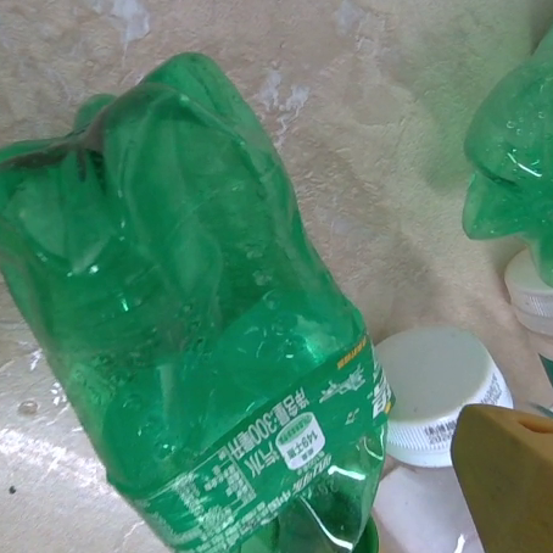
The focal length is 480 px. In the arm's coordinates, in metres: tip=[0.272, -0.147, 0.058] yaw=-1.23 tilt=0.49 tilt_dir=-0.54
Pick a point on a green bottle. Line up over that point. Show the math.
Green bottle: pixel (208, 352)
Going straight down, the gripper lands at: (205, 421)
Offset right in the picture ~ 0.000 m
Offset up in the picture ~ 0.016 m
Picture right, in the arm's axes = (cos(yaw), sin(yaw)) = (cos(-1.23), sin(-1.23)) = (0.334, -0.942)
Picture up, in the arm's axes = (-sin(yaw), cos(yaw)) = (0.942, 0.334)
Move = offset right * picture right + offset up * picture up = 0.000 * (0.334, -0.942) + 0.016 * (0.942, 0.334) = (0.015, 0.005) m
Target = tip + move = (0.272, -0.147) + (0.015, 0.005) = (0.287, -0.142) m
Length of the move = sqrt(0.015**2 + 0.005**2) = 0.016 m
Already lined up (within 0.02 m)? 0.016 < 0.02, so yes
